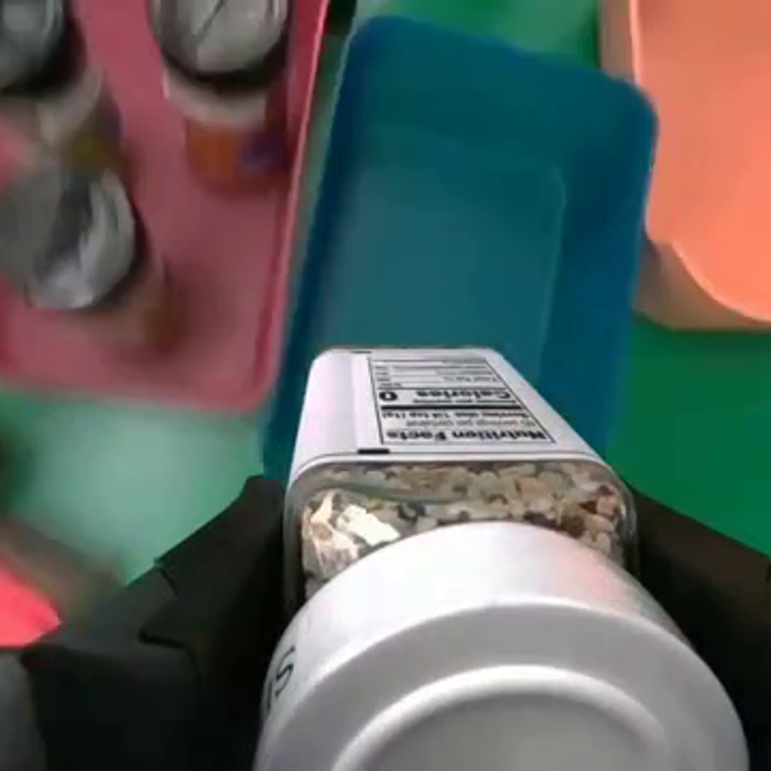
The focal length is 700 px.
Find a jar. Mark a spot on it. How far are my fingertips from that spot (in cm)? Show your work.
Where the fingertips would meet: pixel (436, 513), depth ≈ 11.0 cm
Jar: pixel (221, 35), depth ≈ 20.8 cm
Ahead = object depth - fingertip depth = 20.8 - 11.0 = 9.8 cm
Right of the fingertips ≈ -5.6 cm
Down from the fingertips ≈ -12.7 cm
Distance = √(ahead² + right² + down²) = √(9.8² + (-5.6)² + (-12.7)²) = 17.0 cm
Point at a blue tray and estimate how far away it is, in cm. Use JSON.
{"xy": [478, 213], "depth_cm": 32.5}
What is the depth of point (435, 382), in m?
0.12
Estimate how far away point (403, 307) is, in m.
0.32
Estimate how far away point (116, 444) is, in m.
0.29
